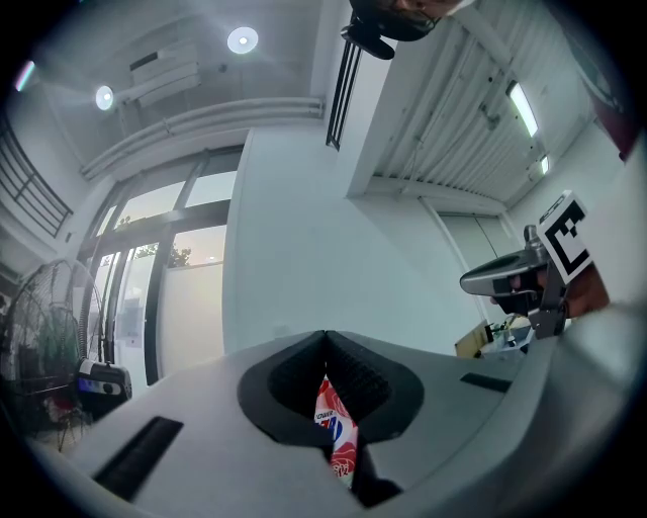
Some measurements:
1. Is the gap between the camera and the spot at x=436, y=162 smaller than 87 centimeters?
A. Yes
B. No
B
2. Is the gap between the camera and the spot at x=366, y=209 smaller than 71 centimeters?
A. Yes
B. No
B
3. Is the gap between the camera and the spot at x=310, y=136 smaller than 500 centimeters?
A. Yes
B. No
A
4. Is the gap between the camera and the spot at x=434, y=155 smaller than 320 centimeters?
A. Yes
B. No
A
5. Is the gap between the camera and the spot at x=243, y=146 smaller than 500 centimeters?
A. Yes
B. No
A
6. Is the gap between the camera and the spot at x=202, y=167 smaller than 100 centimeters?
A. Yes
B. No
B
